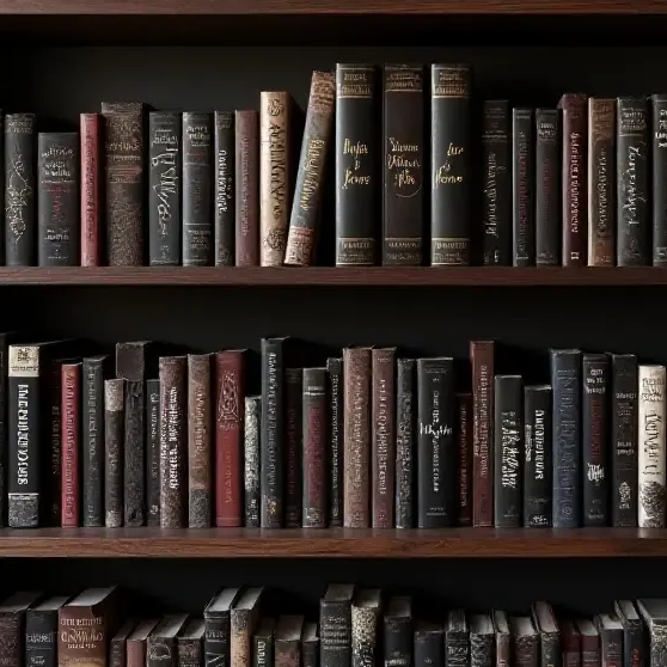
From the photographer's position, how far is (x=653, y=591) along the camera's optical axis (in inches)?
71.3

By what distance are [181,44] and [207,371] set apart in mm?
520

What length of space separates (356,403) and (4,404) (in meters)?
0.50

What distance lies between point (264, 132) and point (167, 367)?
0.36 metres

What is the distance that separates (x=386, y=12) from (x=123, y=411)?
66 cm

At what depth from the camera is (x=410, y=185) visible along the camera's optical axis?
1.59m

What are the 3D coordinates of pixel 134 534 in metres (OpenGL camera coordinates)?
(-0.27, -0.27, -1.64)

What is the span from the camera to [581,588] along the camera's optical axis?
182 cm

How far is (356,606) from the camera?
5.43 ft

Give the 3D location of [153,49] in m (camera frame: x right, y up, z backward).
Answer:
(-0.28, 0.44, -1.82)

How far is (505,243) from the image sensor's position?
1616 mm

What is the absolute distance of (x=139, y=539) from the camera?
1614 mm

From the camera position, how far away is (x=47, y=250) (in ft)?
5.45

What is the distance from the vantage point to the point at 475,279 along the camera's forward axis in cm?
156

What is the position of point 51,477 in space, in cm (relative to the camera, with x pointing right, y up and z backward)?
(-40, -20, -171)

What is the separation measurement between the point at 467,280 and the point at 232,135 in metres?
0.39

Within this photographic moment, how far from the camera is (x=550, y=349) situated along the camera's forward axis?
1.78 meters

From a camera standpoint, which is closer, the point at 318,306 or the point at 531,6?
the point at 531,6

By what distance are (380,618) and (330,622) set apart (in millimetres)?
72

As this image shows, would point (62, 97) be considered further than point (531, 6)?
Yes
